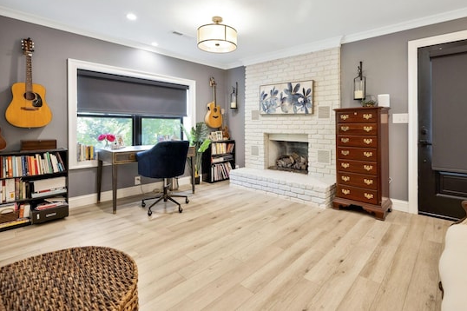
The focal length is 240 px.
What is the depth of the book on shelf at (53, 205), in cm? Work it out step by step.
Endpoints: (34, 208), (67, 203)
Physical size ≈ 37.8 cm
Apparent size = √((67 − 34)² + (208 − 203)²) = 33 px
Depth = focal length × physical size / apparent size = 240 × 37.8 / 33 = 274.9 cm
